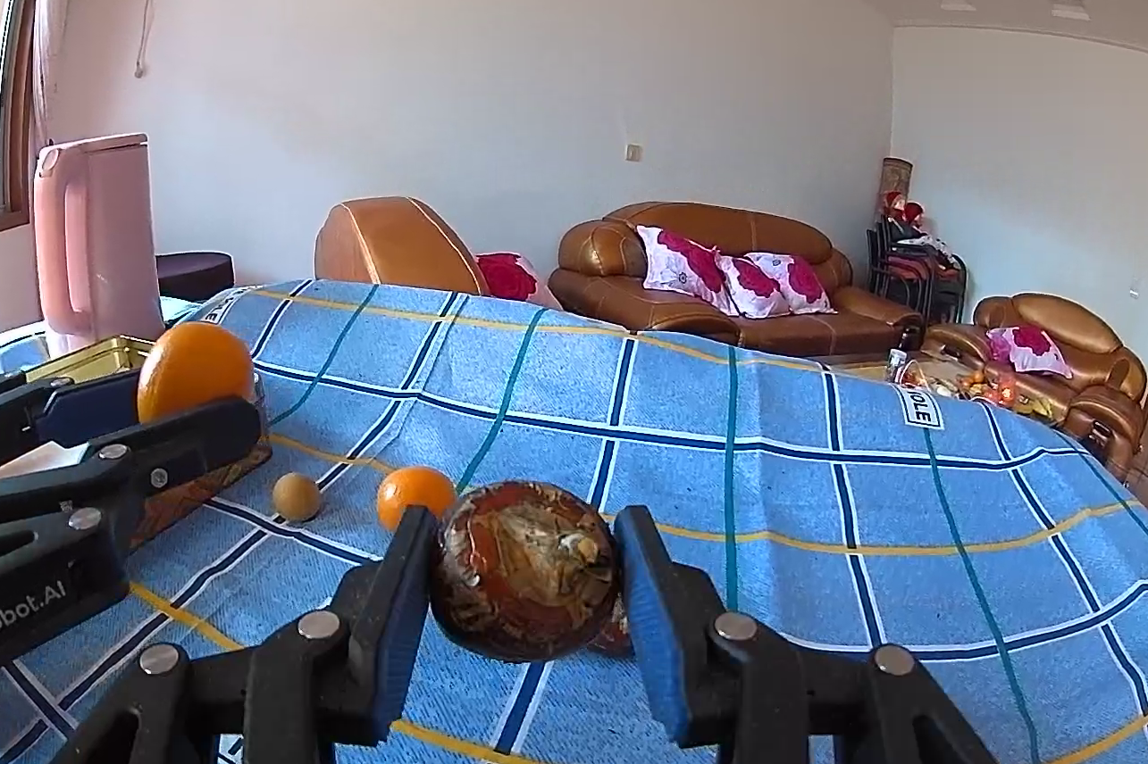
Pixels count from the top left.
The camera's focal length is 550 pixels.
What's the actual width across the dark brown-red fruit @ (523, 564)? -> 0.037 m
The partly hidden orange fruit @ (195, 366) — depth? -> 0.135 m
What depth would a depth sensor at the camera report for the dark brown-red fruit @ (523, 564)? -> 0.100 m
